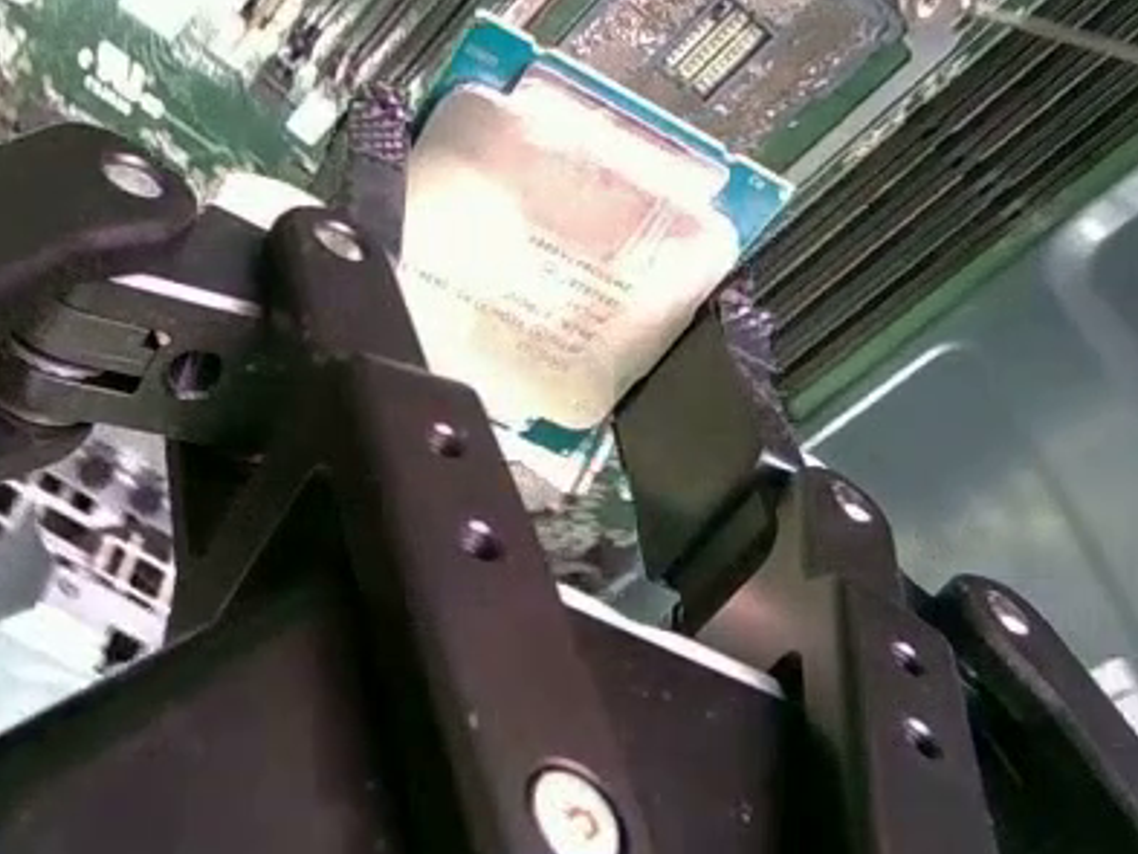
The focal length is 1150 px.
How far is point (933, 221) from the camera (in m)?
0.259
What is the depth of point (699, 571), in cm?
12.9
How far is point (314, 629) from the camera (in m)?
0.073
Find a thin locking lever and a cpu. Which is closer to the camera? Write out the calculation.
Thin locking lever: at (1119, 44), depth ≈ 23.2 cm
Cpu: at (595, 212), depth ≈ 14.0 cm
Comparison: 14.0 < 23.2
Answer: cpu
